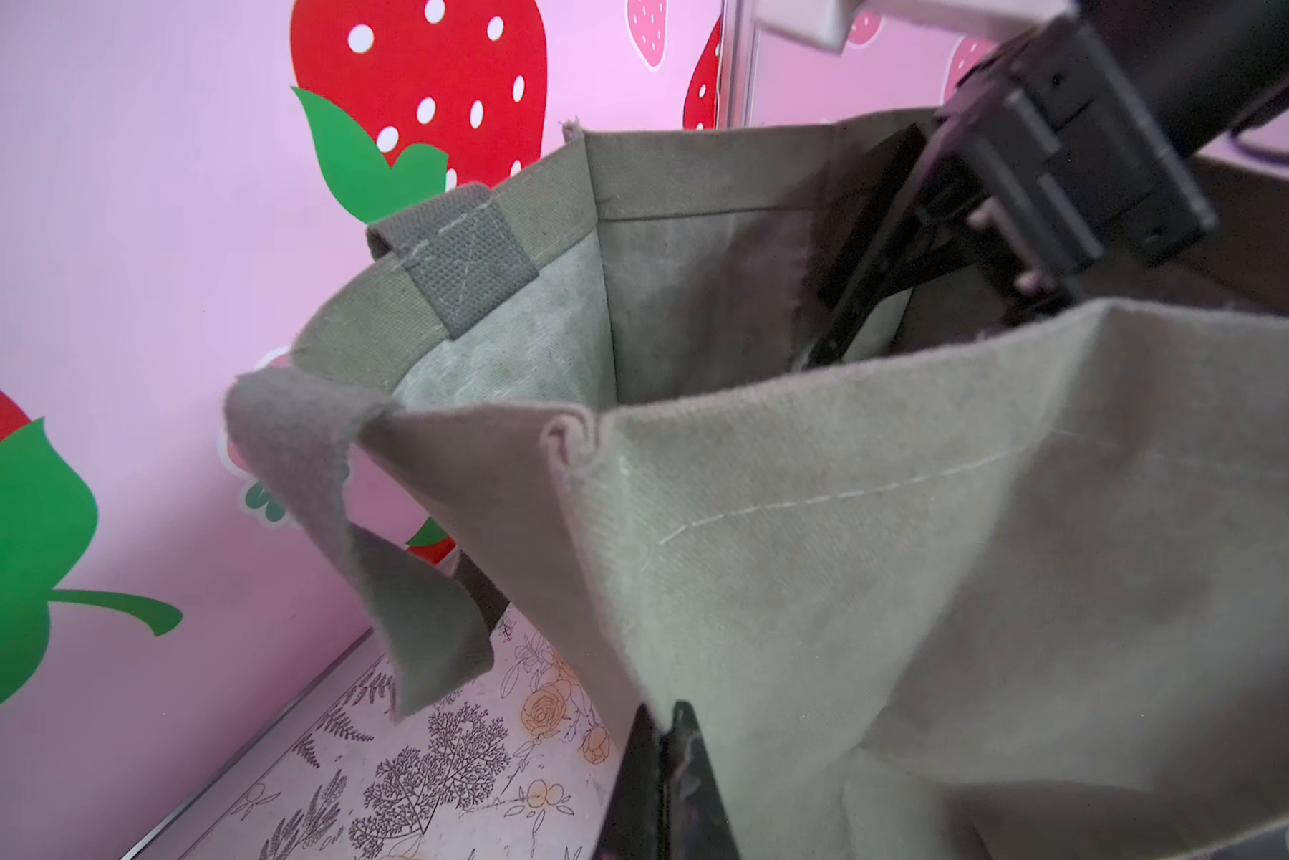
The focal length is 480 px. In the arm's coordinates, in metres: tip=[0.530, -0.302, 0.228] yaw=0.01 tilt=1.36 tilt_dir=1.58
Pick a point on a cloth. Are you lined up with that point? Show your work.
Cloth: at (892, 557)
Spot straight below the gripper: (673, 716)
Offset right in the image ≈ 0.048 m
Offset up in the image ≈ 0.025 m
Image right, in the arm's axes = (cos(yaw), sin(yaw)) = (cos(0.01), sin(0.01)) = (1.000, 0.010)
Image up, in the arm's axes = (-sin(yaw), cos(yaw)) = (-0.010, 1.000)
Move = offset right × image right + offset up × image up = 0.048 × (1.000, 0.010) + 0.025 × (-0.010, 1.000) = (0.048, 0.025) m
New position = tip + move = (0.530, -0.302) + (0.048, 0.025) = (0.578, -0.277) m
Distance to move = √(0.048² + 0.025²) = 0.054 m
Lined up (within 0.02 m)? 0.054 ≥ 0.02, so no
